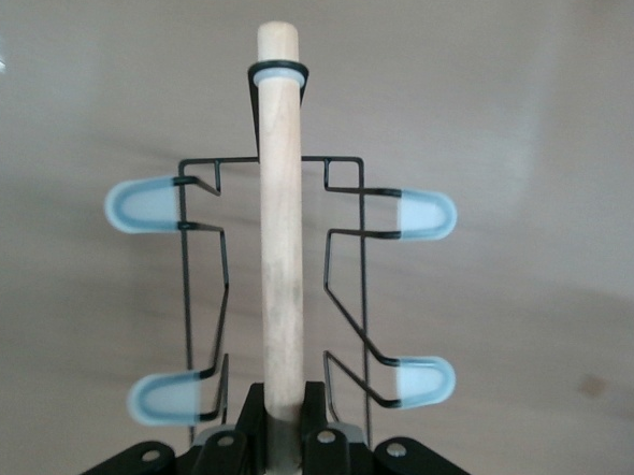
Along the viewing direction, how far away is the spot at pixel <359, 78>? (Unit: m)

0.401

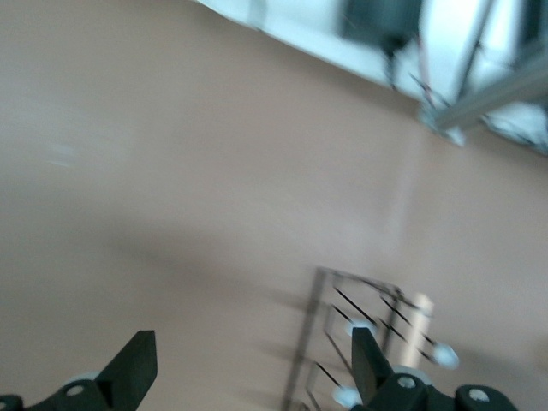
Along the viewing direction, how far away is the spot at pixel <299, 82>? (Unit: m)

0.513

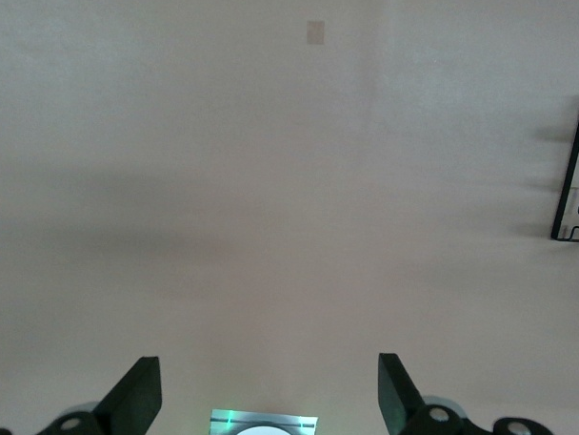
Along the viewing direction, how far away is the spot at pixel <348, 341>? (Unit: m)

0.637

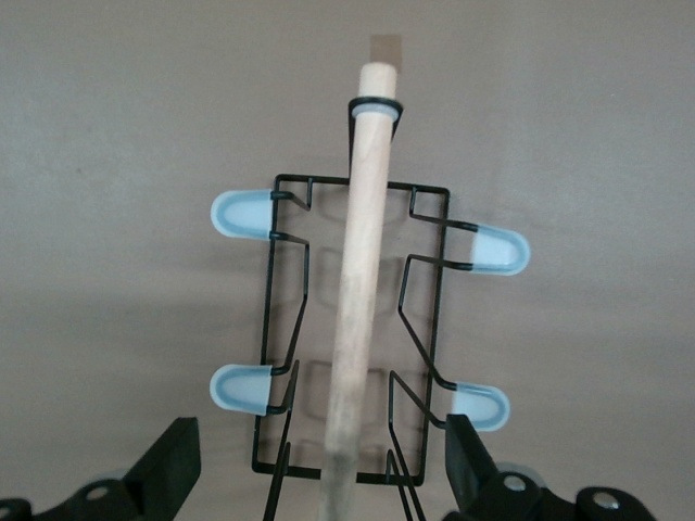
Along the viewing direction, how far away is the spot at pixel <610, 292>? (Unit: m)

0.324

